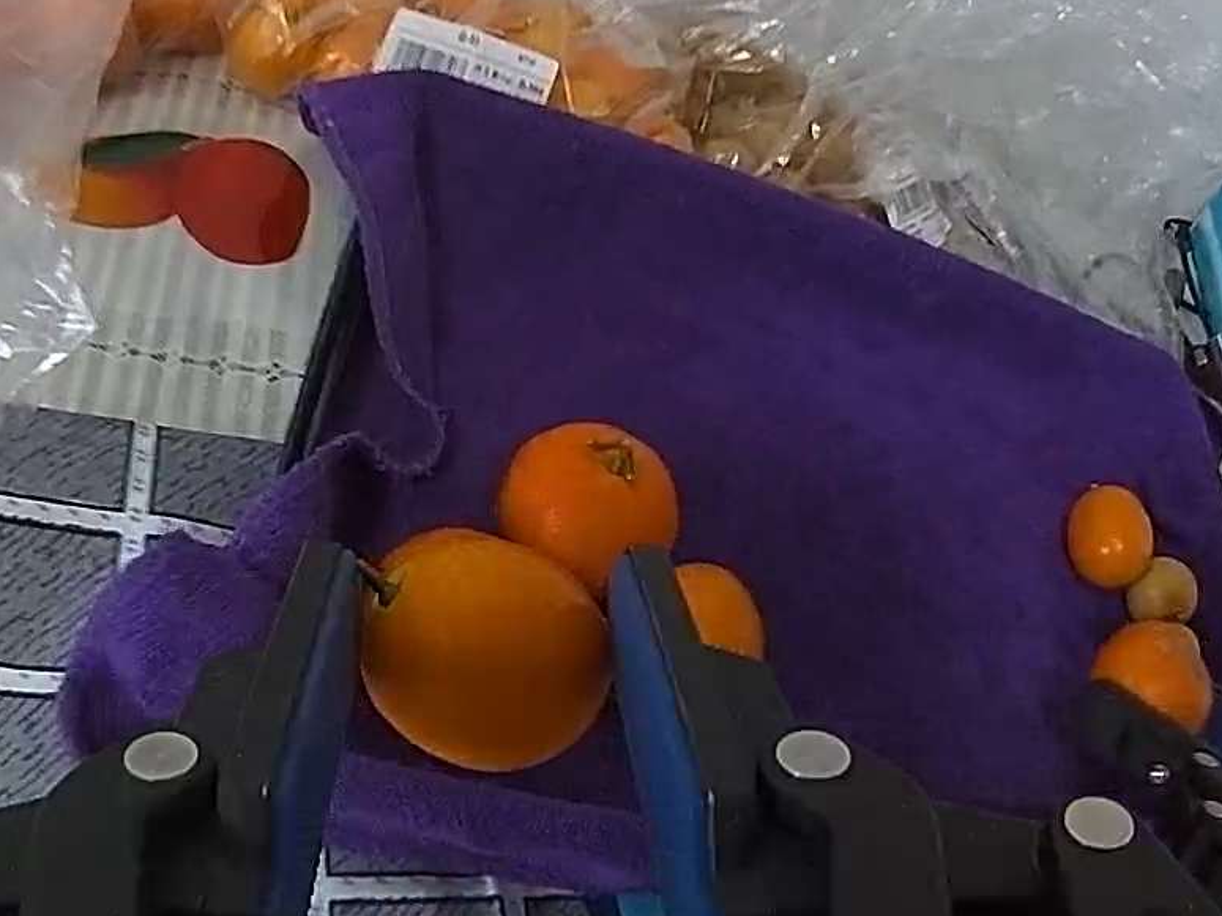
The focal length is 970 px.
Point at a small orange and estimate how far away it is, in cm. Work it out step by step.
Position in the image: (581, 494)
Endpoints: (516, 451), (661, 545)
Size in pixels = sqrt((661 - 516)^2 + (545 - 451)^2) = 173 px
Actual size ≈ 3.9 cm
Distance = focal length * actual size / size in pixels = 970 * 3.9 / 173 = 21.9 cm
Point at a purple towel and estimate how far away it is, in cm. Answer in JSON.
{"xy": [879, 429], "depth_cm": 29.5}
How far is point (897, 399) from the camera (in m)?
0.308
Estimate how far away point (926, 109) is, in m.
0.346
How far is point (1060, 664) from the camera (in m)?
0.255
